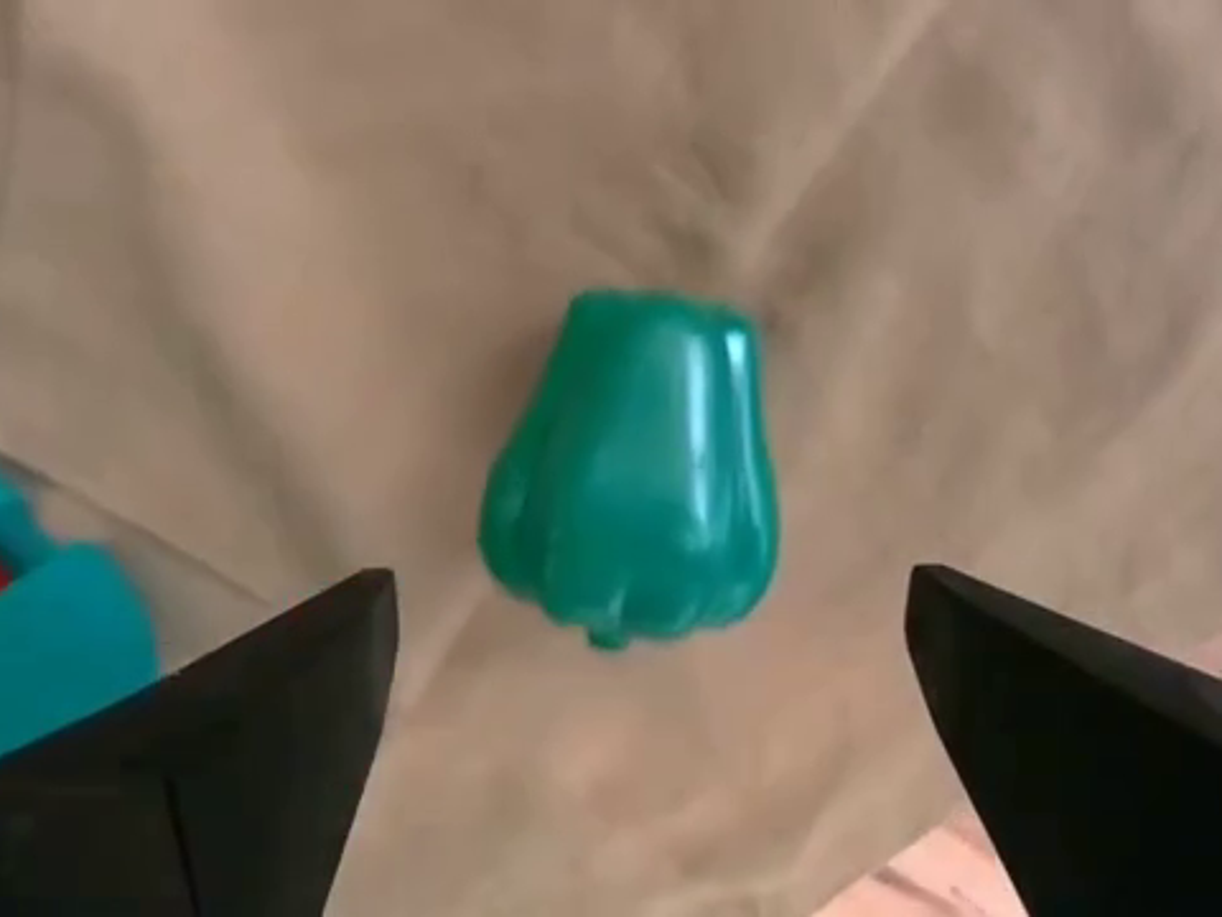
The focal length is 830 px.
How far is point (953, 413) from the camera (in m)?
0.148
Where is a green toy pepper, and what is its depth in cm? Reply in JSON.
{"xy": [632, 472], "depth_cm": 11.6}
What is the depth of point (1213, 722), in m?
0.064
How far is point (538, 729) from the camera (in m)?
0.190
